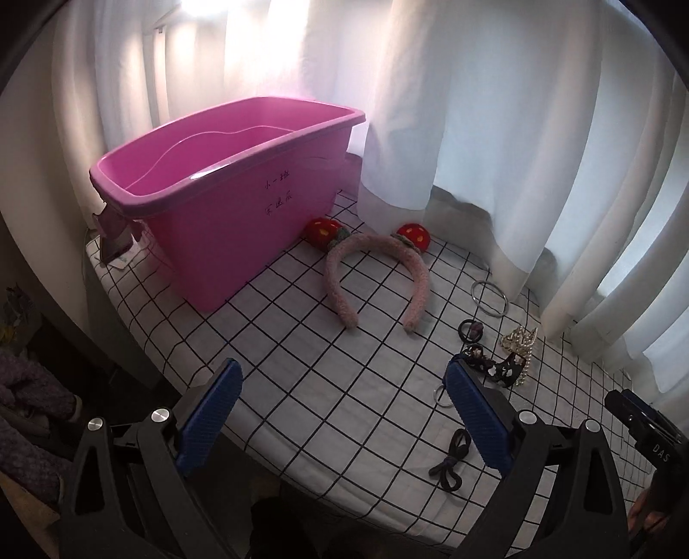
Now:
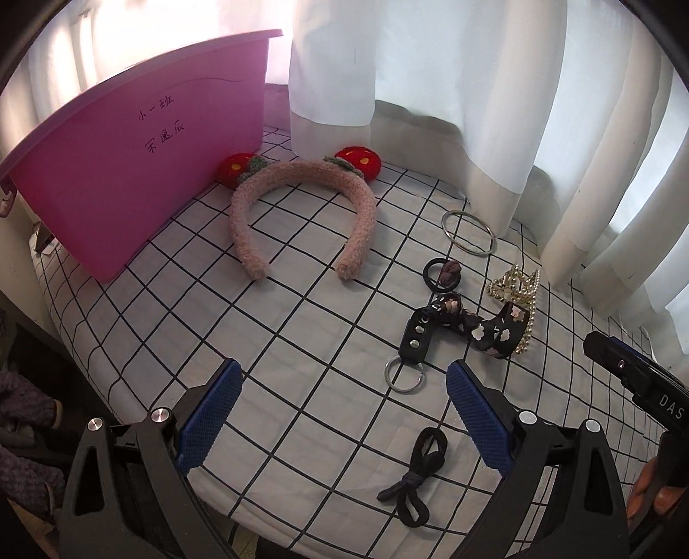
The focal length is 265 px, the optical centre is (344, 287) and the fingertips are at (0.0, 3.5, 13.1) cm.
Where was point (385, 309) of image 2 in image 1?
[434, 353]
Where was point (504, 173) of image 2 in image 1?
[521, 255]
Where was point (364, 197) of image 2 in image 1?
[421, 271]
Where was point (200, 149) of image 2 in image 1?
[297, 213]
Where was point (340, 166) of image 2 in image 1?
[404, 243]
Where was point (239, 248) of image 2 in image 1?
[338, 304]
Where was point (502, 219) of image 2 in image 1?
[515, 287]
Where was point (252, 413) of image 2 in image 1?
[350, 418]
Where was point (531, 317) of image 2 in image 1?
[527, 362]
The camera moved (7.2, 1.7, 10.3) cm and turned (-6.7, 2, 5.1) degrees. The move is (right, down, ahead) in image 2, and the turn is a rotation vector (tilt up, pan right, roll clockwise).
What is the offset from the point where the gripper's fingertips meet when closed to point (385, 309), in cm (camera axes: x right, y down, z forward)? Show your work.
In image 1: (434, 353)
Lens distortion: too large to triangulate
Depth by eye ≈ 21.7 cm
Right of the camera = (x - centre x) * depth / focal length = (385 - 344) * 21.7 / 265 = 3.4 cm
Down from the camera = (y - centre y) * depth / focal length = (309 - 287) * 21.7 / 265 = 1.8 cm
From the fingertips = (right, down, depth) - fingertips = (3.4, 1.8, 21.7) - (0.0, 3.5, 13.1) = (3.4, -1.7, 8.6) cm
Would closing now pinch that exact spot? no
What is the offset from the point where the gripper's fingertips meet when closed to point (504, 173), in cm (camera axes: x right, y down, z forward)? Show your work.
In image 1: (521, 255)
Lens distortion: too large to triangulate
Depth by eye ≈ 22.4 cm
Right of the camera ≈ 16.9 cm
Down from the camera ≈ -12.1 cm
From the fingertips = (right, down, depth) - fingertips = (16.9, -12.1, 22.4) - (0.0, 3.5, 13.1) = (16.9, -15.6, 9.3) cm
Would closing now pinch that exact spot? no
